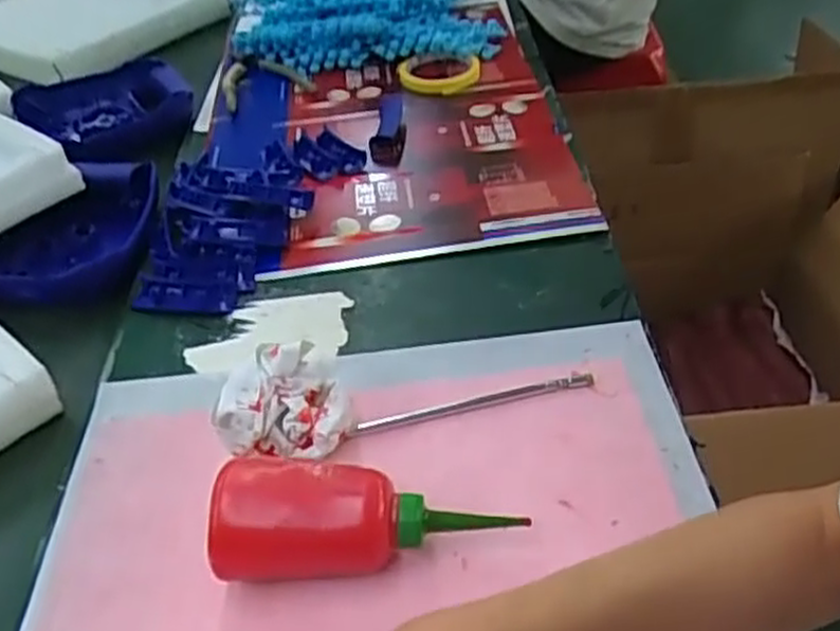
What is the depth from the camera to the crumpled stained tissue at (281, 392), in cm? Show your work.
Edges: (212, 414), (352, 413)
Real span across the view ≈ 9.0 cm
Apparent span = √((352 − 212)² + (414 − 413)²) = 140 px
Focal length ≈ 800 px
Depth = focal length × real span ÷ apparent span = 800 × 9.0 ÷ 140 = 51.4 cm
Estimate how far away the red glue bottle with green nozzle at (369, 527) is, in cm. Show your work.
Edges: (208, 521), (532, 521)
Real span across the view ≈ 18.1 cm
Apparent span = 532 − 208 = 324 px
Depth = focal length × real span ÷ apparent span = 800 × 18.1 ÷ 324 = 44.7 cm
